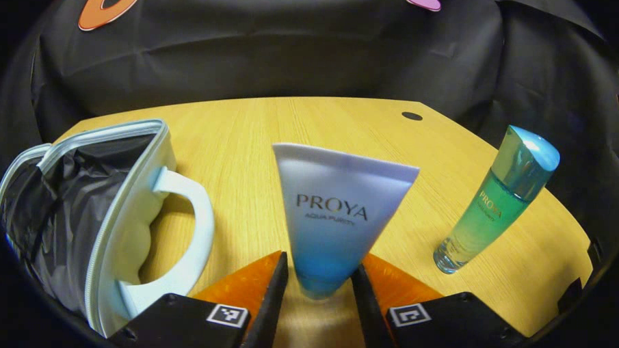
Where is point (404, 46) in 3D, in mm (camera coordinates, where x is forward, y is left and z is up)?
(468, -259, 402)

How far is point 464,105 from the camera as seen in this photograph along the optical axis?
59.0 cm

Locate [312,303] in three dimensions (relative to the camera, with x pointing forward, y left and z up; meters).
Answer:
(0.128, 0.000, -0.103)

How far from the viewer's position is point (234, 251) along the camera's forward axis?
6.28 inches

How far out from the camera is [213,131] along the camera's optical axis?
341 millimetres

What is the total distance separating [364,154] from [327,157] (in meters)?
0.243

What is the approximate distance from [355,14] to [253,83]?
0.325m

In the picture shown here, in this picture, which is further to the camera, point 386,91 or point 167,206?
point 386,91

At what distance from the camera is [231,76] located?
0.458 metres

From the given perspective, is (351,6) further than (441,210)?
Yes

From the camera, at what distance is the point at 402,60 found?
1.634ft

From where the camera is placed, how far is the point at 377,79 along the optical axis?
0.530 m

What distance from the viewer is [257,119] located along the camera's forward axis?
39.0cm

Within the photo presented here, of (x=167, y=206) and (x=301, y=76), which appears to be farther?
(x=301, y=76)

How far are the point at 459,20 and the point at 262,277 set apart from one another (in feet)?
2.834

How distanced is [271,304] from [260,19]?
556 millimetres

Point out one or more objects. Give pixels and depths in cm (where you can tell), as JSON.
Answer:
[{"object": "white-to-blue tube", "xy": [338, 208], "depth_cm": 7.6}, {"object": "small pale suitcase", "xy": [92, 208]}, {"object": "green bottle", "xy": [492, 204], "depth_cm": 9.7}, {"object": "wooden table", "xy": [269, 126], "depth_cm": 36.4}]

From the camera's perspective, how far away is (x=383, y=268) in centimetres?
11.1
